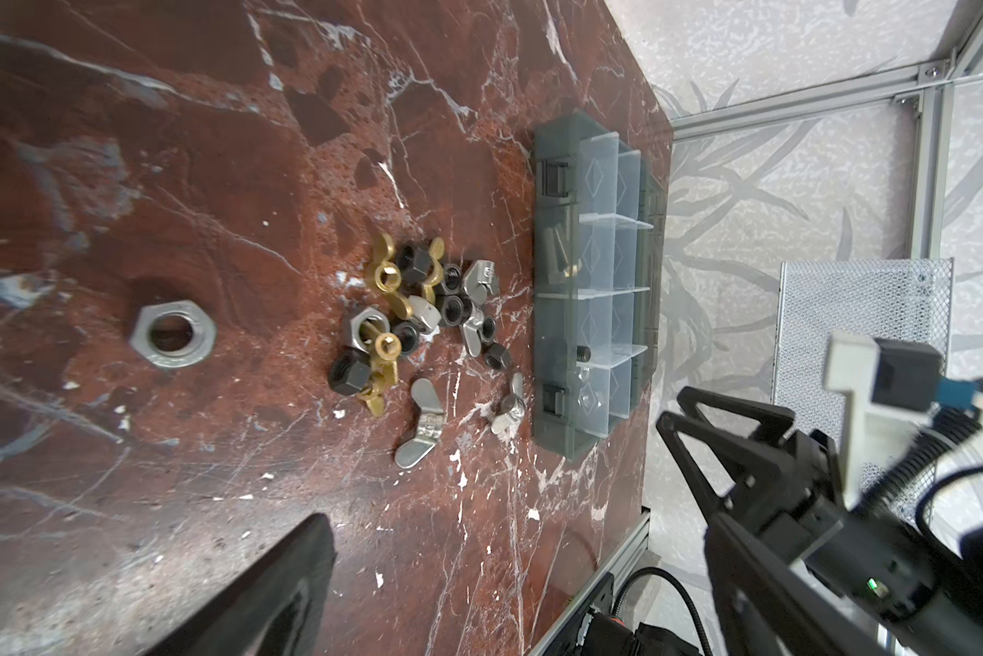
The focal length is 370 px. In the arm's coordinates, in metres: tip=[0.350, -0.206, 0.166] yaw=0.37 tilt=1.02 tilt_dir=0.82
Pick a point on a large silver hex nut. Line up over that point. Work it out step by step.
Large silver hex nut: pixel (172, 338)
Where the gripper would land: (267, 419)
Error right in the image ≈ -0.032 m
Error up in the image ≈ 0.041 m
Image right, in the arm's axes = (cos(yaw), sin(yaw)) = (cos(0.37), sin(0.37)) = (0.932, 0.362)
Image up, in the arm's axes = (-sin(yaw), cos(yaw)) = (-0.362, 0.932)
Move = error right × image right + error up × image up = -0.032 × (0.932, 0.362) + 0.041 × (-0.362, 0.932) = (-0.045, 0.027) m
Target = tip + move = (0.350, -0.206) + (-0.045, 0.027) = (0.305, -0.179) m
Distance to move = √((-0.045)² + 0.027²) = 0.052 m
Lined up before the move (within 0.02 m)? 0.052 ≥ 0.02, so no
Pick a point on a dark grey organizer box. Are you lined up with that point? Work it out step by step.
Dark grey organizer box: pixel (598, 192)
Where the gripper would land: (267, 419)
Error right in the image ≈ 0.282 m
Error up in the image ≈ 0.150 m
Image right, in the arm's axes = (cos(yaw), sin(yaw)) = (cos(0.37), sin(0.37)) = (0.932, 0.362)
Image up, in the arm's axes = (-sin(yaw), cos(yaw)) = (-0.362, 0.932)
Move = error right × image right + error up × image up = 0.282 × (0.932, 0.362) + 0.150 × (-0.362, 0.932) = (0.209, 0.242) m
Target = tip + move = (0.350, -0.206) + (0.209, 0.242) = (0.559, 0.036) m
Distance to move = √(0.209² + 0.242²) = 0.320 m
Lined up (within 0.02 m)? 0.320 ≥ 0.02, so no
